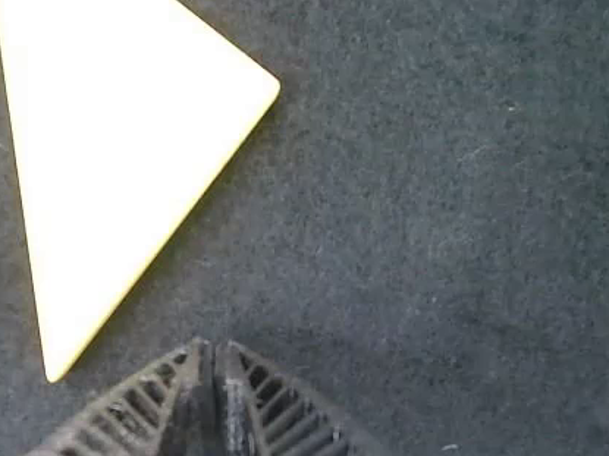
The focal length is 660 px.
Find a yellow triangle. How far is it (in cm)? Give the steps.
Position in the image: (101, 119)
Opposite edges: (16, 155), (257, 121)
Size in the image = sqrt((257 - 16)^2 + (155 - 121)^2) = 243 px
True size: about 5.4 cm
Distance from the camera = focal length * true size / size in the image = 660 * 5.4 / 243 = 14.7 cm
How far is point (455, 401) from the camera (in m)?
0.16
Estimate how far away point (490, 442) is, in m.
0.16
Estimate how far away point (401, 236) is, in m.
0.15
